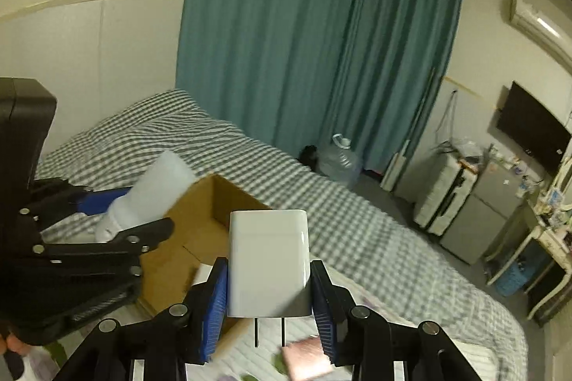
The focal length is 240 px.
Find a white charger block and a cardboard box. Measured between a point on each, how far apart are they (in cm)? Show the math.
White charger block: at (268, 261), depth ≈ 10.9 cm
Cardboard box: at (200, 215), depth ≈ 40.4 cm
Difference across the image ≈ 11.5 cm
Depth difference = 40.4 - 10.9 = 29.5 cm
Total distance = sqrt(difference across the image^2 + depth difference^2) = sqrt(11.5^2 + 29.5^2) = 31.7 cm
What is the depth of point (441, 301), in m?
0.358
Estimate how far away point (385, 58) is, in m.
1.507
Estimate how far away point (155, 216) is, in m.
0.169
